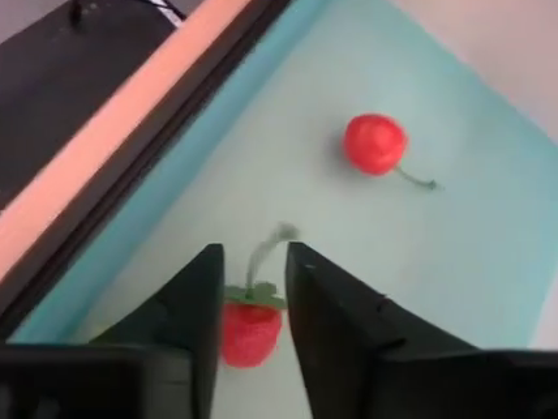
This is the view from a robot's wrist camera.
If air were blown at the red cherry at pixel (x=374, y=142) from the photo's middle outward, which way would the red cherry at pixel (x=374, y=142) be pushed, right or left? right
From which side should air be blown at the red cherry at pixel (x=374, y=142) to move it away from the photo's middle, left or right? left
